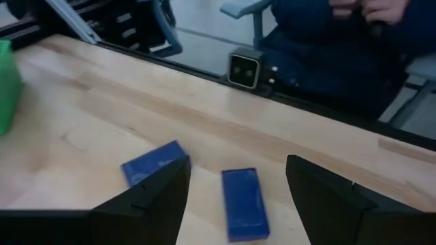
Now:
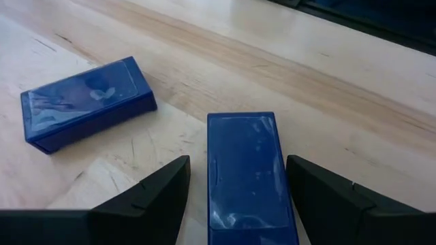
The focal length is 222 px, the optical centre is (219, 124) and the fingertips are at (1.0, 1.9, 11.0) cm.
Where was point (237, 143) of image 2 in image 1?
[237, 185]
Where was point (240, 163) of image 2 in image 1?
[239, 195]
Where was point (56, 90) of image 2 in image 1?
[140, 162]
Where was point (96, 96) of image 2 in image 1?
[161, 164]
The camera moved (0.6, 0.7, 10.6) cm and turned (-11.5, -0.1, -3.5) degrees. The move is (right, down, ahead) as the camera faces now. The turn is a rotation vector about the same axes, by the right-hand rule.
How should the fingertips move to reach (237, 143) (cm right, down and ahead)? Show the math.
Match in image 1: (237, 185)
Lens distortion: small
Corrected for the turn = (237, 185) rotated by (11.5, 0.1, 3.5) degrees = (234, 140)
Parallax in x = 234 - 237 = -3 px, too small to triangulate
Depth by eye ≈ 10.1 cm
Right of the camera = (x - centre x) * depth / focal length = (237 - 219) * 10.1 / 222 = 0.8 cm
Down from the camera = (y - centre y) * depth / focal length = (143 - 124) * 10.1 / 222 = 0.9 cm
From the fingertips = (right, down, depth) - fingertips = (0.8, 0.9, 10.1) - (1.0, 1.9, 11.0) = (-0.2, -1.0, -0.9) cm
Between the fingers? maybe
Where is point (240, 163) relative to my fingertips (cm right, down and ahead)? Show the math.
Match in image 1: (239, 195)
Lens distortion: small, but there's too little parallax to triangulate reliably
Depth by eye ≈ 9.6 cm
Right of the camera = (x - centre x) * depth / focal length = (240 - 219) * 9.6 / 222 = 0.9 cm
Down from the camera = (y - centre y) * depth / focal length = (163 - 124) * 9.6 / 222 = 1.7 cm
From the fingertips = (right, down, depth) - fingertips = (0.9, 1.7, 9.6) - (1.0, 1.9, 11.0) = (-0.1, -0.2, -1.4) cm
Between the fingers? yes
